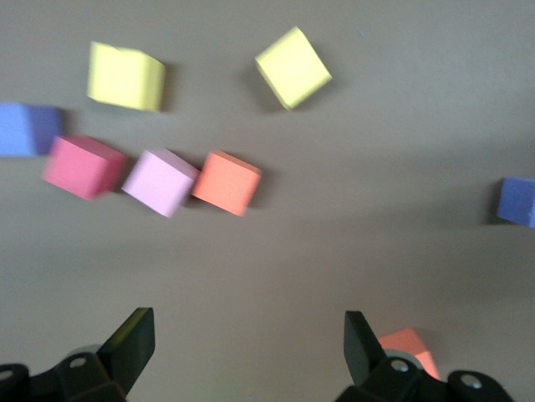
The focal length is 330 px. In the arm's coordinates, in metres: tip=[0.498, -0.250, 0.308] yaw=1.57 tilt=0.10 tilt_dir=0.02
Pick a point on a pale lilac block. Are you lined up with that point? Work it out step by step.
Pale lilac block: at (160, 180)
Spot straight below the gripper: (262, 207)
Error right in the image ≈ -0.122 m
Error up in the image ≈ 0.049 m
Image right, in the arm's axes = (cos(yaw), sin(yaw)) = (cos(1.57), sin(1.57)) = (0.001, 1.000)
Image up, in the arm's axes = (-sin(yaw), cos(yaw)) = (-1.000, 0.001)
Move = error right * image right + error up * image up = -0.122 * (0.001, 1.000) + 0.049 * (-1.000, 0.001) = (-0.049, -0.122) m
Goal = tip + move = (0.498, -0.250) + (-0.049, -0.122) = (0.449, -0.372) m
Distance to move = sqrt((-0.049)^2 + (-0.122)^2) = 0.131 m
Lined up (within 0.02 m)? 0.131 >= 0.02, so no
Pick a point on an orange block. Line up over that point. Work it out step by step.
Orange block: at (227, 182)
Spot straight below the gripper: (262, 207)
Error right in the image ≈ -0.041 m
Error up in the image ≈ 0.045 m
Image right, in the arm's axes = (cos(yaw), sin(yaw)) = (cos(1.57), sin(1.57)) = (0.001, 1.000)
Image up, in the arm's axes = (-sin(yaw), cos(yaw)) = (-1.000, 0.001)
Move = error right * image right + error up * image up = -0.041 * (0.001, 1.000) + 0.045 * (-1.000, 0.001) = (-0.045, -0.041) m
Goal = tip + move = (0.498, -0.250) + (-0.045, -0.041) = (0.453, -0.291) m
Distance to move = sqrt((-0.045)^2 + (-0.041)^2) = 0.061 m
Lined up before the move (within 0.02 m)? 0.061 >= 0.02, so no
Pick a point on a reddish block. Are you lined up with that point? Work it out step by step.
Reddish block: at (84, 167)
Spot straight below the gripper: (262, 207)
Error right in the image ≈ -0.218 m
Error up in the image ≈ 0.067 m
Image right, in the arm's axes = (cos(yaw), sin(yaw)) = (cos(1.57), sin(1.57)) = (0.001, 1.000)
Image up, in the arm's axes = (-sin(yaw), cos(yaw)) = (-1.000, 0.001)
Move = error right * image right + error up * image up = -0.218 * (0.001, 1.000) + 0.067 * (-1.000, 0.001) = (-0.067, -0.218) m
Goal = tip + move = (0.498, -0.250) + (-0.067, -0.218) = (0.431, -0.468) m
Distance to move = sqrt((-0.067)^2 + (-0.218)^2) = 0.228 m
Lined up (within 0.02 m)? 0.228 >= 0.02, so no
